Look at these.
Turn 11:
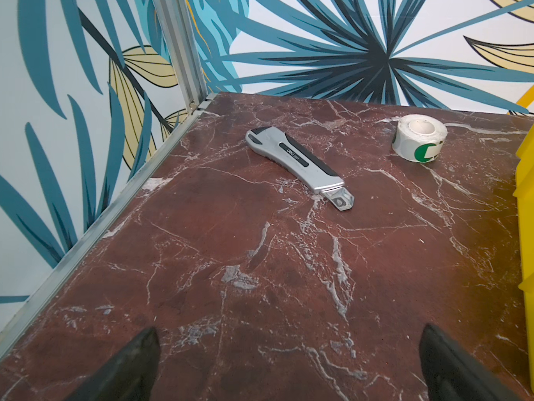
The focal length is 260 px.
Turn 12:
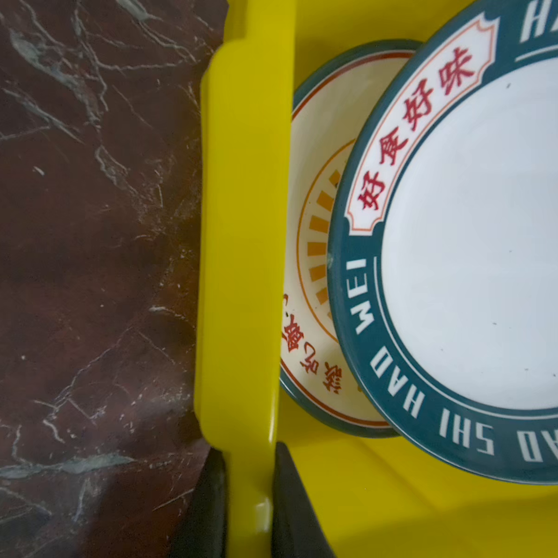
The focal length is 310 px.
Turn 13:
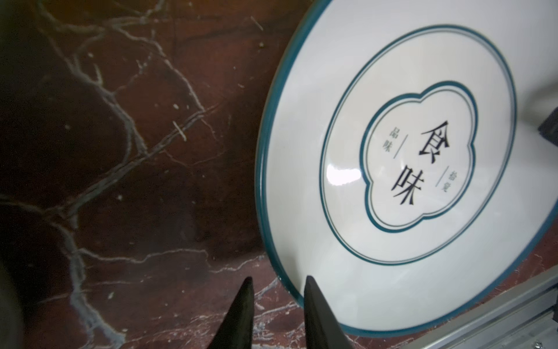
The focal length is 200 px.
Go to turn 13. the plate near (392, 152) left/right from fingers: 67 millimetres to the right
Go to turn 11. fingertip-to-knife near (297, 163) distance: 208 millimetres
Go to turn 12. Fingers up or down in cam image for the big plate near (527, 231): Up
